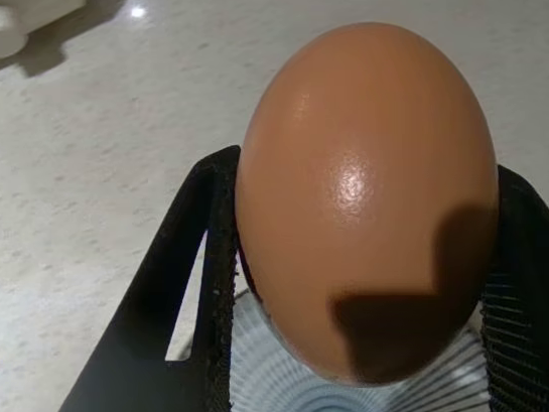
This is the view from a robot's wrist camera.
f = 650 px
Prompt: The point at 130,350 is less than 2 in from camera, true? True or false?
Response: false

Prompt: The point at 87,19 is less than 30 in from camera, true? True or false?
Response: true

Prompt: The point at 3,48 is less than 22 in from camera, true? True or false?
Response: true

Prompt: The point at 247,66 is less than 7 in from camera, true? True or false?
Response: false

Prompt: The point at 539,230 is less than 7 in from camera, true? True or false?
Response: true

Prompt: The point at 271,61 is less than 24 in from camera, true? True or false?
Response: true

